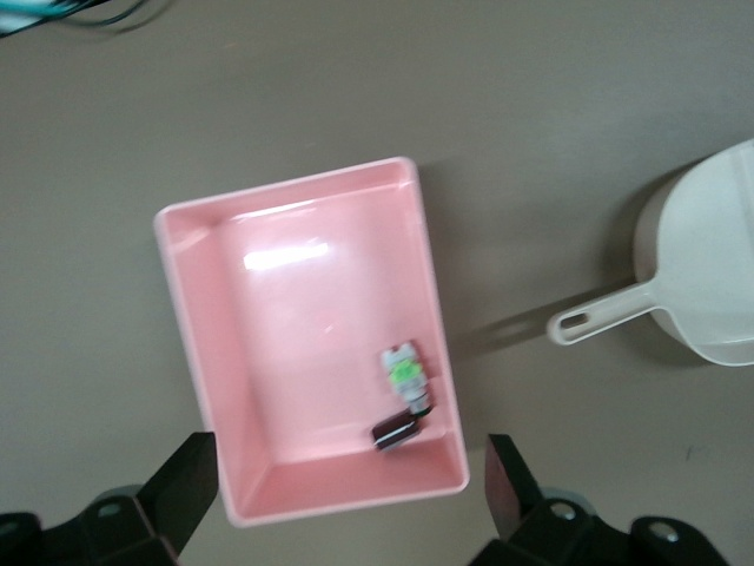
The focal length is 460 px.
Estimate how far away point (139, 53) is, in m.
0.501
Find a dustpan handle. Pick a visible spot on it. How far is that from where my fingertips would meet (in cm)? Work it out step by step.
Where the fingertips would meet: pixel (352, 460), depth ~ 16.4 cm
Dustpan handle: pixel (608, 311), depth ~ 44.5 cm
Ahead = object depth - fingertip depth = 44.5 - 16.4 = 28.1 cm
Right of the fingertips ~ 23.3 cm
Down from the fingertips ~ -3.9 cm
Distance = sqrt(ahead**2 + right**2 + down**2) = sqrt(28.1**2 + 23.3**2 + (-3.9)**2) = 36.7 cm
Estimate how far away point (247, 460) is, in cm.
49.7
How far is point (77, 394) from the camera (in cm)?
54.4
